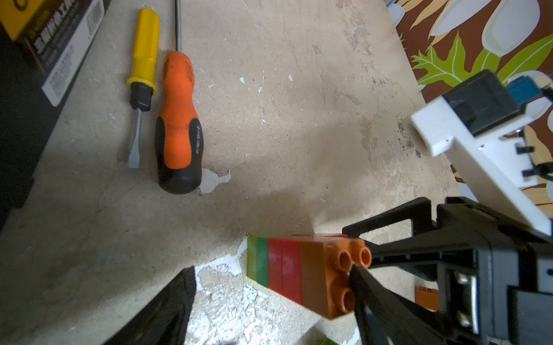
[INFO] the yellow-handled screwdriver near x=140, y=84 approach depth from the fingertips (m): 0.093
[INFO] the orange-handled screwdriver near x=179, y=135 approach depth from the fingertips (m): 0.066
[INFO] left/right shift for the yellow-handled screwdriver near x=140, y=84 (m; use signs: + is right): -0.099
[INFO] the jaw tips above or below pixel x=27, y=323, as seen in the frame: above
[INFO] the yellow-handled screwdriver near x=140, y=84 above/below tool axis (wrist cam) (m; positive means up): 0.076
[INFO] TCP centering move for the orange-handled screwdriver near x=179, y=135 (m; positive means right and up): [-0.065, 0.047]
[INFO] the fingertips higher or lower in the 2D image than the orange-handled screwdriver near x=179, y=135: lower
